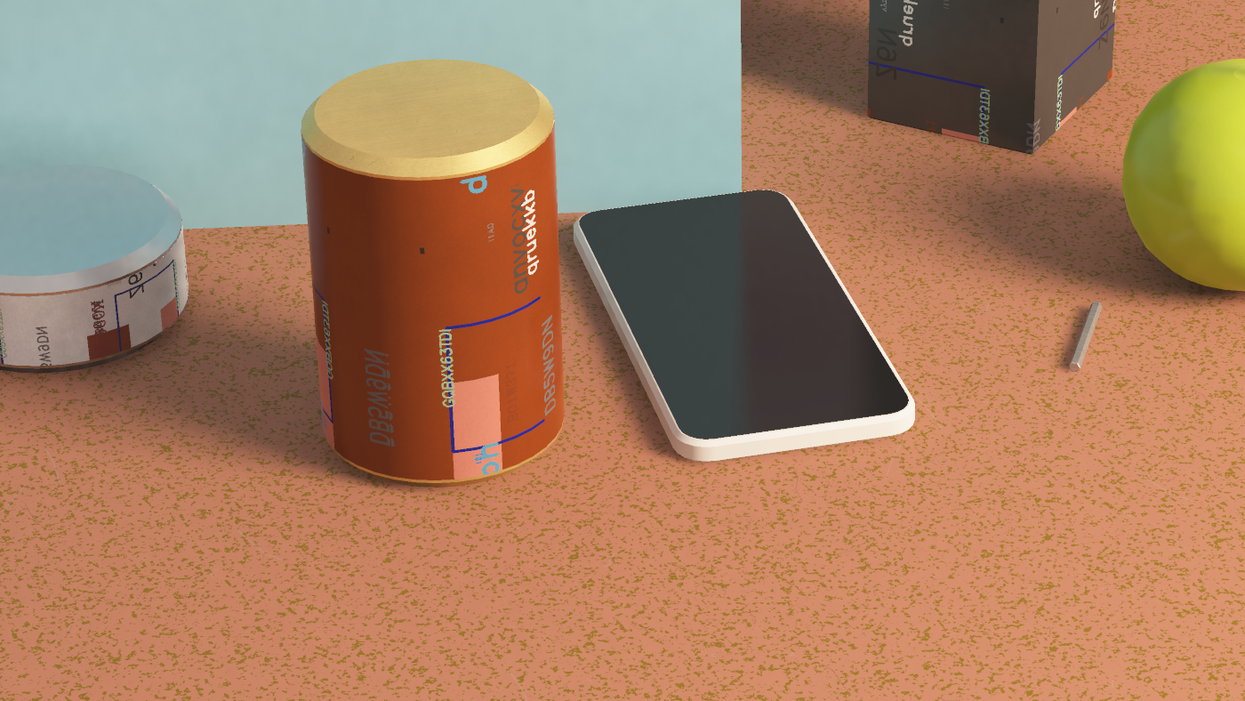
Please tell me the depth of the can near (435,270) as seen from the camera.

101.6 centimeters

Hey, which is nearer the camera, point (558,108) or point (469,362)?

point (469,362)

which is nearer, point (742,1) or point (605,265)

point (605,265)

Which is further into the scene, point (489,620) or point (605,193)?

point (605,193)

